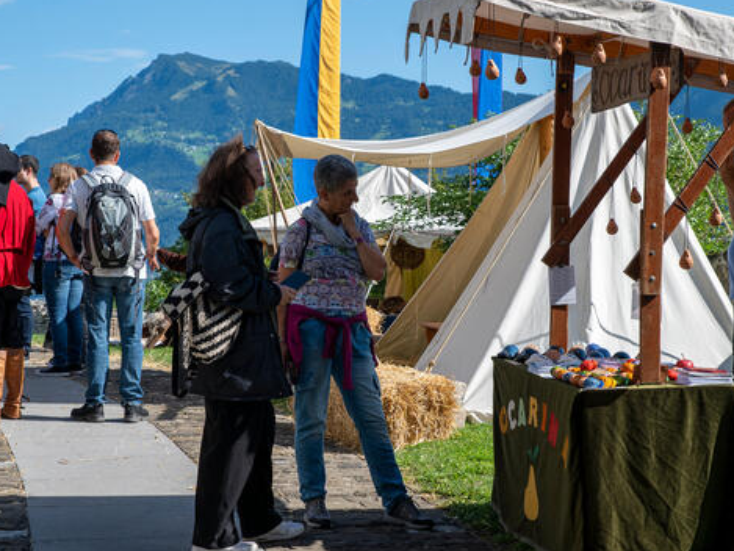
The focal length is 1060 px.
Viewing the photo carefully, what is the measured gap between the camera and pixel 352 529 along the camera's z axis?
4631mm

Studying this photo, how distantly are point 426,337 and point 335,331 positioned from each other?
5.82 m

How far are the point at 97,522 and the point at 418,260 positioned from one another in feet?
39.4

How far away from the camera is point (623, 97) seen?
16.3 ft

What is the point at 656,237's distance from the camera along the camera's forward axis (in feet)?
13.6

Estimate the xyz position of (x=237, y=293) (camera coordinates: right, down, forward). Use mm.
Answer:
(-491, 68, 4007)

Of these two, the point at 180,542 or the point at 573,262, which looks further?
the point at 573,262

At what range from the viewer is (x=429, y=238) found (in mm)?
14526

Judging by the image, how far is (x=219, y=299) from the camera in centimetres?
402

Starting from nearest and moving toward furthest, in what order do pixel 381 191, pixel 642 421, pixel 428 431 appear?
pixel 642 421, pixel 428 431, pixel 381 191

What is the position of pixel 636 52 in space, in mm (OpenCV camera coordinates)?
(1298, -1075, 5114)

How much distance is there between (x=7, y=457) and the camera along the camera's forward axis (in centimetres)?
596

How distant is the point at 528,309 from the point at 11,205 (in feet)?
12.9

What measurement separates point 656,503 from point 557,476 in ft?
1.21

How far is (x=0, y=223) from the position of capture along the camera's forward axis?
6859 millimetres

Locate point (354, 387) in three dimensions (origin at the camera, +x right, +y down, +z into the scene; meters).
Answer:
(-0.05, 0.49, 4.65)

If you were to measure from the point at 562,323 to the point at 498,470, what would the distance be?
80 centimetres

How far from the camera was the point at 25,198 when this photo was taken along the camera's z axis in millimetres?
7078

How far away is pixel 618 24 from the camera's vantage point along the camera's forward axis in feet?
12.9

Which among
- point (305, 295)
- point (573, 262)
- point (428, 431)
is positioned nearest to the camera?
point (305, 295)

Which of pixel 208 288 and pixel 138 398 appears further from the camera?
pixel 138 398

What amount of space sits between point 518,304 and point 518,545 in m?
4.05

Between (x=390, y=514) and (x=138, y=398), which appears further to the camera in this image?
(x=138, y=398)
